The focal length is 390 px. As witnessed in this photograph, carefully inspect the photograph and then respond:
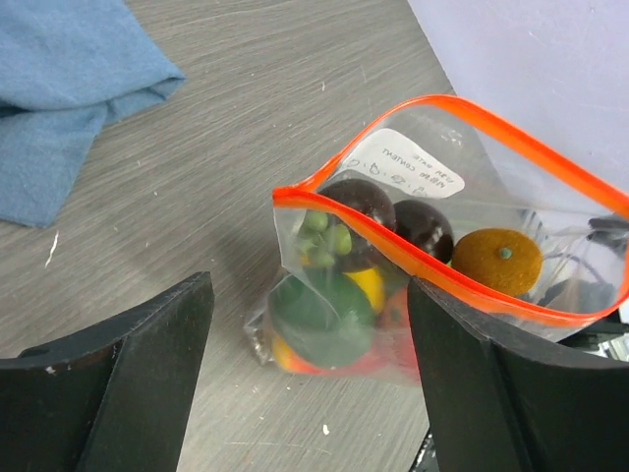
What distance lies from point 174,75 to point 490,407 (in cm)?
32.1

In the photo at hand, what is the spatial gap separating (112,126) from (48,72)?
55 millimetres

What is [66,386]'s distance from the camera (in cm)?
6.1

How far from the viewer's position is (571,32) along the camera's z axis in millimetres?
598

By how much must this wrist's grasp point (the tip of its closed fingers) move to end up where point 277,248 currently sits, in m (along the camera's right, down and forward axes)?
(-0.033, -0.007, 0.219)

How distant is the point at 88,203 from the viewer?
0.901 ft

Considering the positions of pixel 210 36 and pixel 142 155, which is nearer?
pixel 142 155

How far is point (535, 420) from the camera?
2.51 inches

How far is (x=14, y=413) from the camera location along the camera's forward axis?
55 millimetres

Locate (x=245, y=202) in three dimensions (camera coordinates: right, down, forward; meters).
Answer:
(-0.065, -0.033, 0.359)

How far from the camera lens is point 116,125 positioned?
11.83 inches

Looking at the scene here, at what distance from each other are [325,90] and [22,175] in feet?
1.101

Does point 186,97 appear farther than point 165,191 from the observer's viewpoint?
Yes

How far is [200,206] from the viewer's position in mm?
329

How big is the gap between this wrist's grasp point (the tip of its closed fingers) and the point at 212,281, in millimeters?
190

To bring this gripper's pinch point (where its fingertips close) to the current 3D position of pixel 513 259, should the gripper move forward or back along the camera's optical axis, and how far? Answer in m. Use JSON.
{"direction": "forward", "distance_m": 0.094}

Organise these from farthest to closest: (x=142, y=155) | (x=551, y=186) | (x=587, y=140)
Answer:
(x=587, y=140)
(x=142, y=155)
(x=551, y=186)

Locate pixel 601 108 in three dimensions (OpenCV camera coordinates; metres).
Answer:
(0.474, -0.213, 0.627)

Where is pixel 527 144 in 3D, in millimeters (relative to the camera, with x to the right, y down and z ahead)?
(111, -49, 200)

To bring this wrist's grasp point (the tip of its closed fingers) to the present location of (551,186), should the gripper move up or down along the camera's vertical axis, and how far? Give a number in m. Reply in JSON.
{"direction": "up", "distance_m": 0.046}

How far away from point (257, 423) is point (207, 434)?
43 millimetres

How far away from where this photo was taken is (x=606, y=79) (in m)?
0.604

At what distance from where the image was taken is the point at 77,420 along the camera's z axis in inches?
2.52

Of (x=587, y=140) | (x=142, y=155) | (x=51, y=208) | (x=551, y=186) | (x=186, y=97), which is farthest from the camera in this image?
(x=587, y=140)

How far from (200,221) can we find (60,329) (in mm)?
127

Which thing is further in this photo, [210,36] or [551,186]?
[210,36]

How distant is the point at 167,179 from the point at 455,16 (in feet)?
2.035
